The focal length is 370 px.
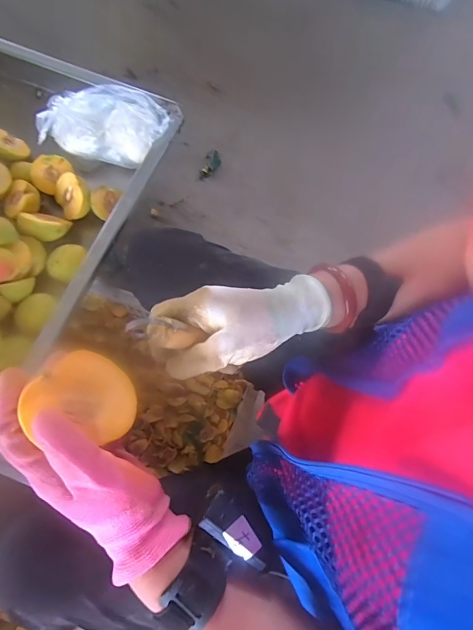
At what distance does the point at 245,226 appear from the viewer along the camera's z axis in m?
1.056

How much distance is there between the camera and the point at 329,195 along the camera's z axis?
106.4cm

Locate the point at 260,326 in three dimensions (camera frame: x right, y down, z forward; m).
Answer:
(0.019, 0.010, 0.303)

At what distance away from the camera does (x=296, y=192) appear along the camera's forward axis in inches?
41.99

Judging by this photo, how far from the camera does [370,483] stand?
23.3 cm

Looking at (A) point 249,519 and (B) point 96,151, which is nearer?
(A) point 249,519

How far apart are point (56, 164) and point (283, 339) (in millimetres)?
479

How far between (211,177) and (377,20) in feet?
3.139

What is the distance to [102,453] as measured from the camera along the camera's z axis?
25.7cm

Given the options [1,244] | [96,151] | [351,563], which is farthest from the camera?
[96,151]

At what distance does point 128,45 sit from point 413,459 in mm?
1572

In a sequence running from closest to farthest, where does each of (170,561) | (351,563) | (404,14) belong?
(351,563), (170,561), (404,14)

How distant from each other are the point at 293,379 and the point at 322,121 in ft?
5.139

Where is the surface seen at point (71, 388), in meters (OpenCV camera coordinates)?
(-0.120, 0.053, 0.269)

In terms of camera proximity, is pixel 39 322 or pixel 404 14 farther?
pixel 404 14

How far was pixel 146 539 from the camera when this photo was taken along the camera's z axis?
259 mm

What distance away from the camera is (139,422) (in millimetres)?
703

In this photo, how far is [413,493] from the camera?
0.696 ft

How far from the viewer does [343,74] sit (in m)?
1.511

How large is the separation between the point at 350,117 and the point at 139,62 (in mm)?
892

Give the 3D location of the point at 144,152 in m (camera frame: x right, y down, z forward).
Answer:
(-0.141, -0.250, 0.571)

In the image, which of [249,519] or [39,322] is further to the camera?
[39,322]

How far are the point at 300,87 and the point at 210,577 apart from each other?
173.8 centimetres
